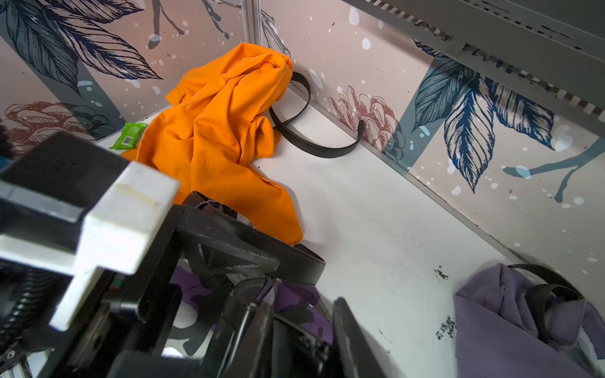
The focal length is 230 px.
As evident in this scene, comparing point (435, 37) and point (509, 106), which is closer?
point (435, 37)

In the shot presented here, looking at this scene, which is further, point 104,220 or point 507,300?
point 507,300

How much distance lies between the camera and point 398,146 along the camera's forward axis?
616 mm

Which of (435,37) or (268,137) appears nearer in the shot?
(435,37)

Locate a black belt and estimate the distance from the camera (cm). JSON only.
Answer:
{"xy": [324, 153], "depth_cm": 58.9}

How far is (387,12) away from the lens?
0.326m

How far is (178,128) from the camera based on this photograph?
49.2 cm

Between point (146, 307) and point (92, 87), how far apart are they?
666 millimetres

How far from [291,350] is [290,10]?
75.2cm

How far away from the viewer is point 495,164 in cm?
47.5

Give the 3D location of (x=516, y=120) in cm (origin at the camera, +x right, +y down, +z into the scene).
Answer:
(38.7, -11.7, 41.1)

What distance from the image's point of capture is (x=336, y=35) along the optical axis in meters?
0.568

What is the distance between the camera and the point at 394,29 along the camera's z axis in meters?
0.468

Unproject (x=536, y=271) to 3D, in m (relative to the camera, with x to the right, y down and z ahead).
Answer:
(0.491, 0.161, 0.486)

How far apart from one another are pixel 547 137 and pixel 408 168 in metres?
0.270

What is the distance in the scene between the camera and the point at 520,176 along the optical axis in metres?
0.455

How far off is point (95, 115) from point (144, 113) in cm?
11.7

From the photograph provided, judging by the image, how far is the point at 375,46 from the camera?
20.35 inches
